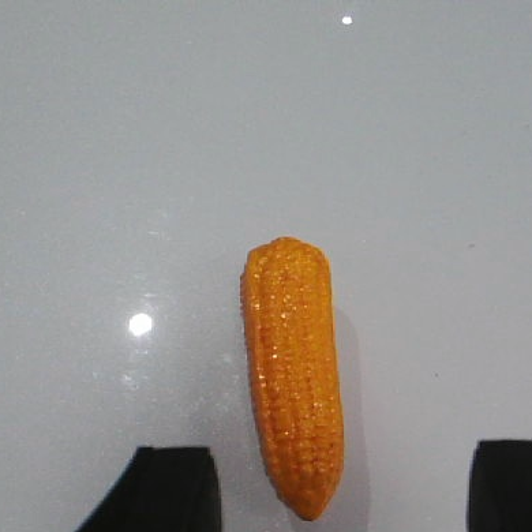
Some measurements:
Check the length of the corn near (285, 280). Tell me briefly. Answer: The length of the corn near (285, 280) is about 0.133 m.
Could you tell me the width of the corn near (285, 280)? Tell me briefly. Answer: The corn near (285, 280) has a width of 0.039 m.
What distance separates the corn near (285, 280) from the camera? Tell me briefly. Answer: Along the camera's viewing axis, the corn near (285, 280) is 0.319 m out.
